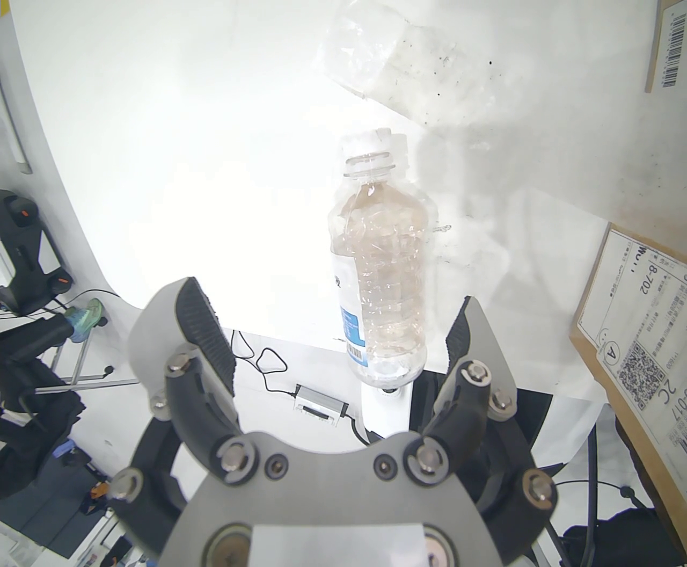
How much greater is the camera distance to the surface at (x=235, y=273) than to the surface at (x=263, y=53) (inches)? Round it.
by 4 inches
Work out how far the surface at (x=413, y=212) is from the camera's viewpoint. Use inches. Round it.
7 inches, roughly.
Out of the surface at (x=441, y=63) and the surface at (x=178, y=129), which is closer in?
The surface at (x=441, y=63) is closer.
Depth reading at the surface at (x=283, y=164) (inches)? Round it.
8 inches, roughly.
